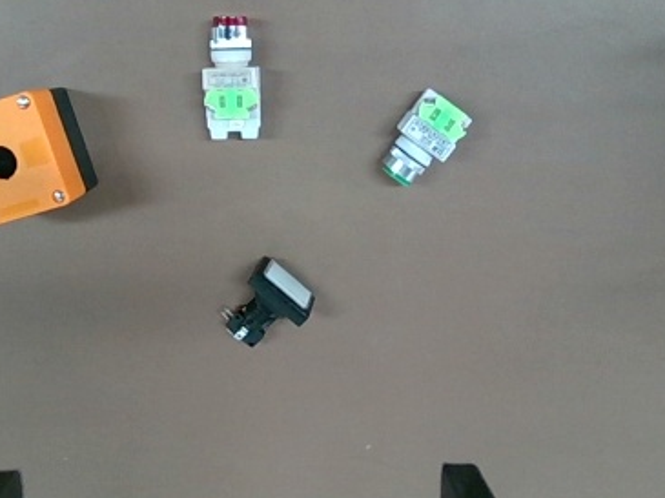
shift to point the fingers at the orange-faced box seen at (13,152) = 6.4 inches left and 3.0 inches up.
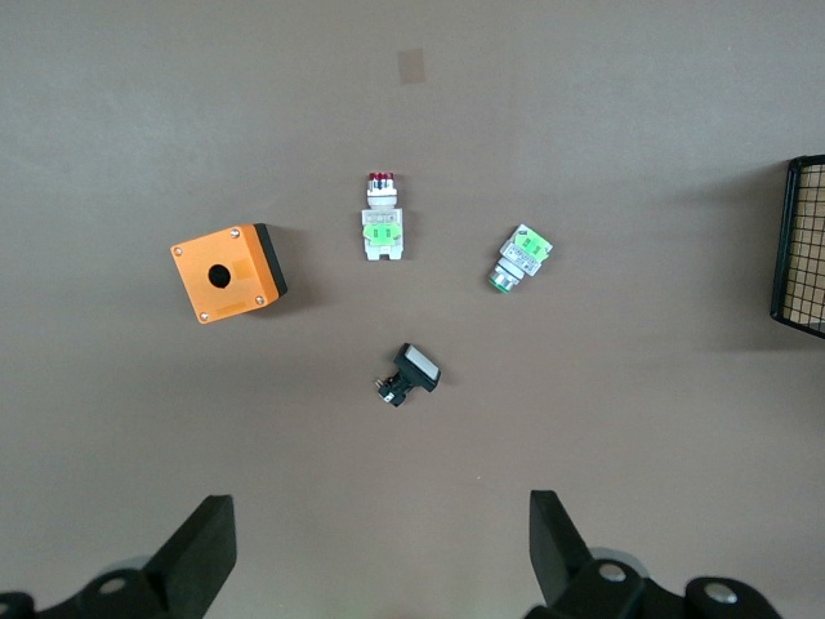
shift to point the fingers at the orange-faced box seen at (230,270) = 6.3 inches left and 3.0 inches up.
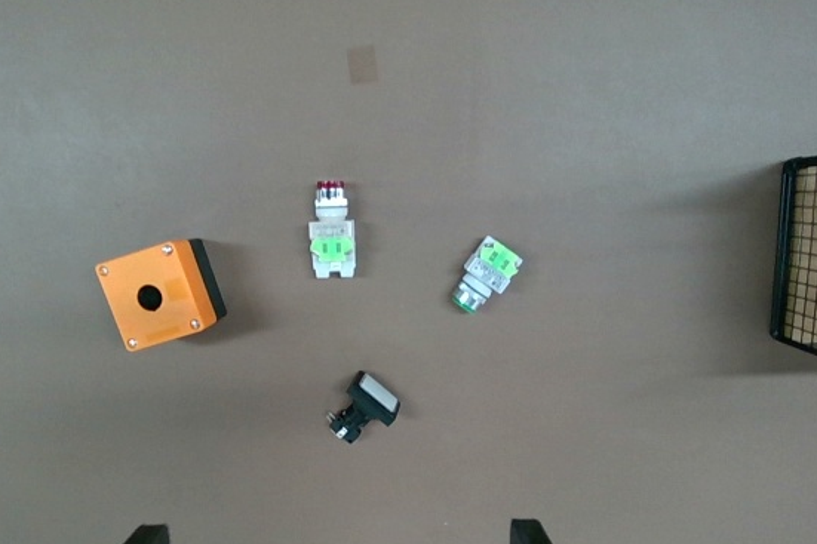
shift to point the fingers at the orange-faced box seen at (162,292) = 6.6 inches left and 2.2 inches up.
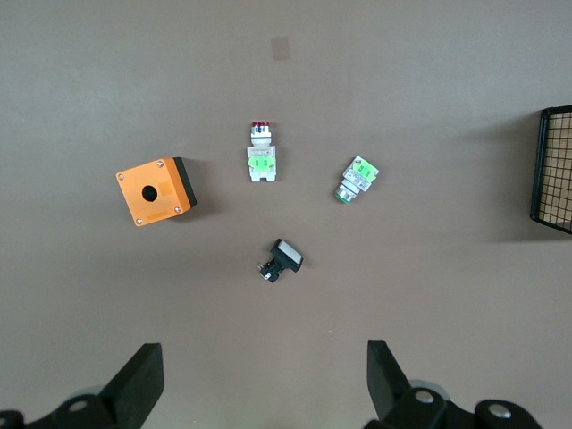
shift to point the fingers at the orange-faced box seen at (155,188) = 6.5 inches left and 3.0 inches up.
